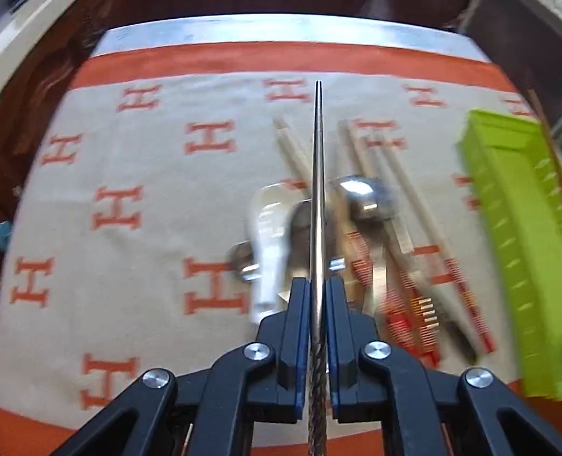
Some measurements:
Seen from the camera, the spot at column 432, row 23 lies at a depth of 920 mm.
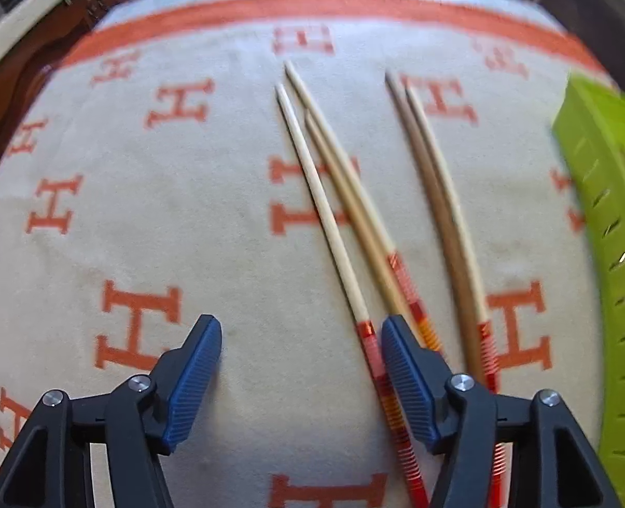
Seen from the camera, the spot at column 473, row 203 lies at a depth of 150 mm.
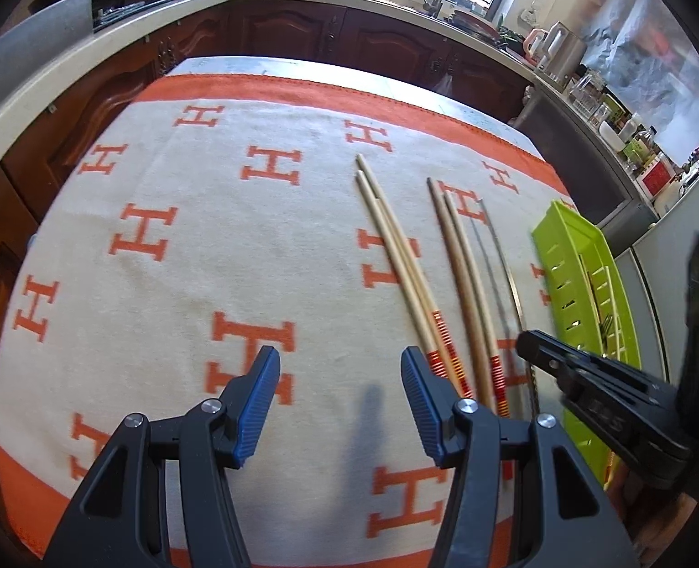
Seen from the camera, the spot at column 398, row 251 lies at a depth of 189 mm.
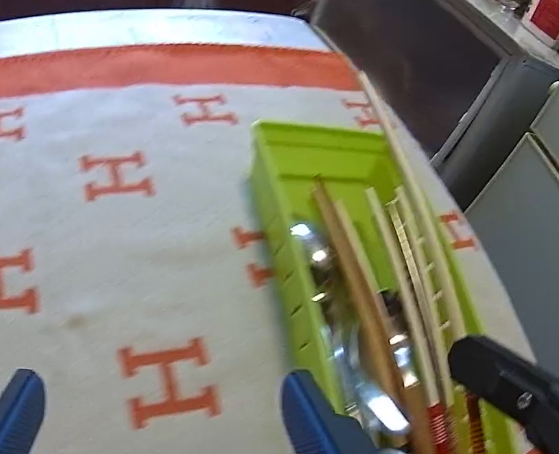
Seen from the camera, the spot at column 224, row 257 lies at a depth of 262 mm.
